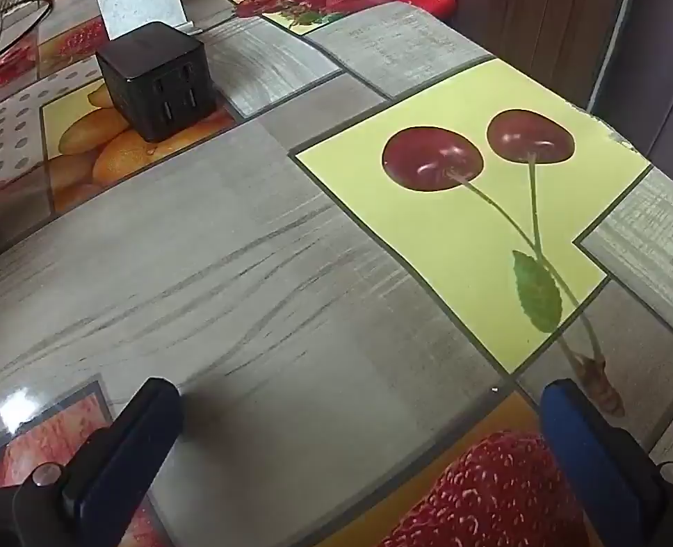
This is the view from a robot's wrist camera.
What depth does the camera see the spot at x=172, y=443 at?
10.1 cm
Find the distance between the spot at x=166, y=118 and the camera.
17.8 cm
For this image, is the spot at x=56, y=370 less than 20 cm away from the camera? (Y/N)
Y
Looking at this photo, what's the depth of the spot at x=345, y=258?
13.9 cm
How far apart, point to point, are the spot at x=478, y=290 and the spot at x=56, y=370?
14.1 cm
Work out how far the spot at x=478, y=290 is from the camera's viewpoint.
12.7 cm
